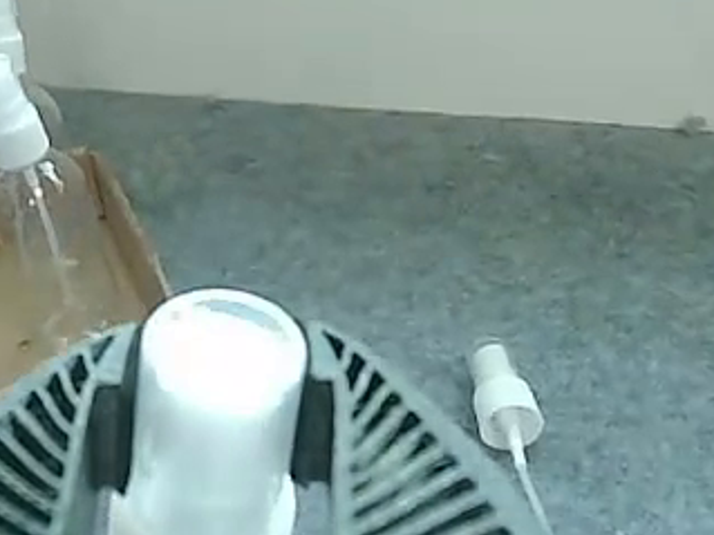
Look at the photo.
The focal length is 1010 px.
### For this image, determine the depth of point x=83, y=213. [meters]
approx. 0.408 m

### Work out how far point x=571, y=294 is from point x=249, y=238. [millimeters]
approx. 148 mm

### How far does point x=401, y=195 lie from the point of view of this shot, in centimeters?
approx. 49.3 cm

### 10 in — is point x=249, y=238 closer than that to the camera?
no

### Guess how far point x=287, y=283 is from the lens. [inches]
approx. 17.9 in

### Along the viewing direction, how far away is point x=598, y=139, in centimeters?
approx. 51.2 cm

